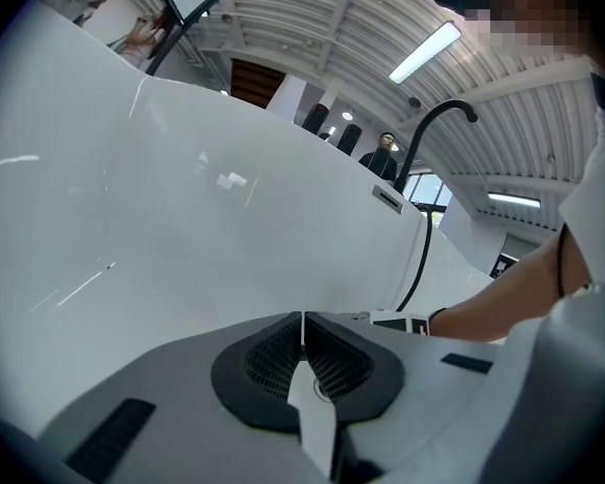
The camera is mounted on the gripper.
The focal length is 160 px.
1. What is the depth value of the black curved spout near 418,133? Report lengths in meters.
Approximately 0.340 m.
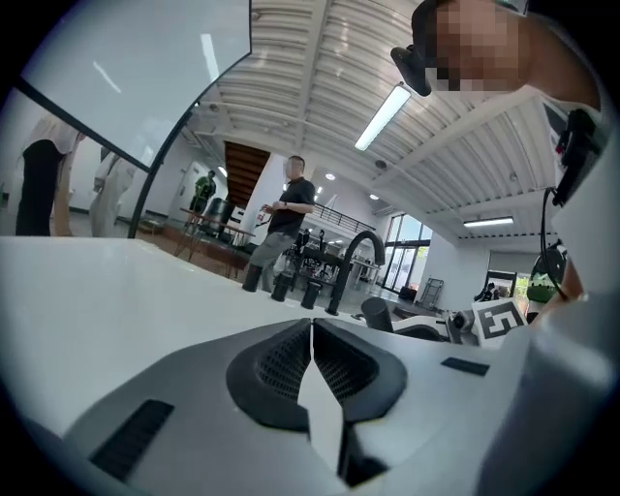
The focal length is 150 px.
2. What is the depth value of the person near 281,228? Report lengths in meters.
Approximately 1.318 m.
